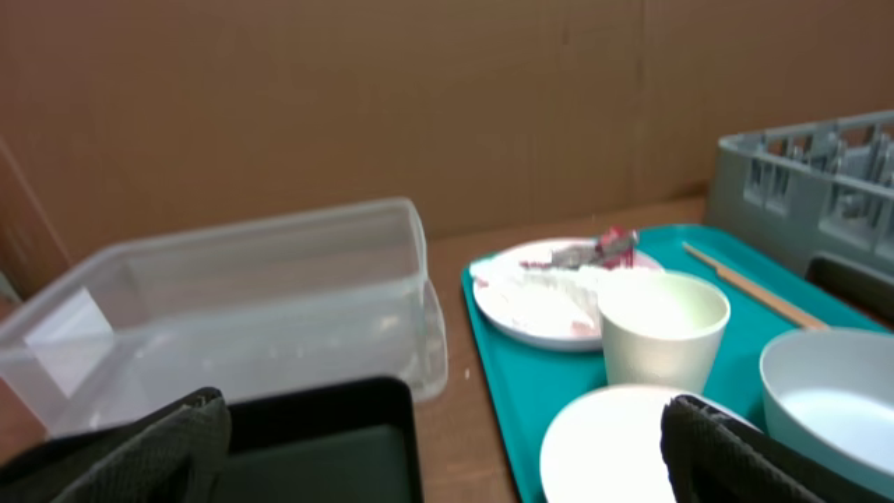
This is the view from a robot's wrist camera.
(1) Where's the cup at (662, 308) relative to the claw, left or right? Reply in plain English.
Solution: Aligning the TCP with the cup at (662, 308) requires a shift to the right.
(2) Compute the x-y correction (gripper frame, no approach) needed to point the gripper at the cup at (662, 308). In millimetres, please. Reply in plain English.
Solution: The sideways and vertical offset from the gripper's axis to the cup at (662, 308) is 147 mm right and 97 mm down.
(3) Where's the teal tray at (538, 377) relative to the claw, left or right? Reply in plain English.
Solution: Aligning the TCP with the teal tray at (538, 377) requires a shift to the right.
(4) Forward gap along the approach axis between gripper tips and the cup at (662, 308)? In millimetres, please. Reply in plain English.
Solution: Along the gripper's pointing direction, the cup at (662, 308) lies ahead of the fingertips by 189 mm.
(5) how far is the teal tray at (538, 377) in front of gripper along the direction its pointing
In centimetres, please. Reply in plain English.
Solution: Depth-wise, along the approach, the teal tray at (538, 377) lies in front of the fingers by 21.0 cm.
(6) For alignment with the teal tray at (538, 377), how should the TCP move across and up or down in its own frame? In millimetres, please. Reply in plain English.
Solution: To center the teal tray at (538, 377) on the tool axis, the gripper moves 72 mm right and 176 mm down.
